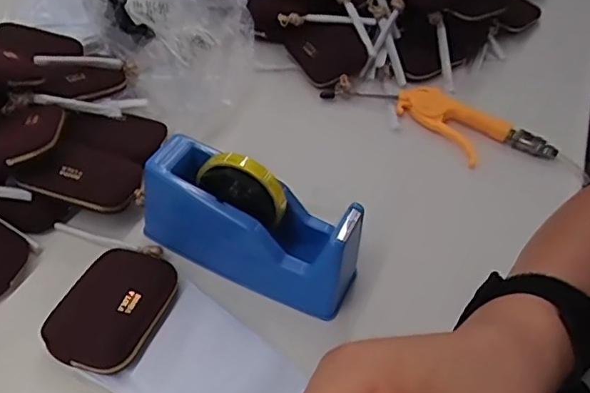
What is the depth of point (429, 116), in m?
0.679
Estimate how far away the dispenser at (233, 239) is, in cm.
50.5
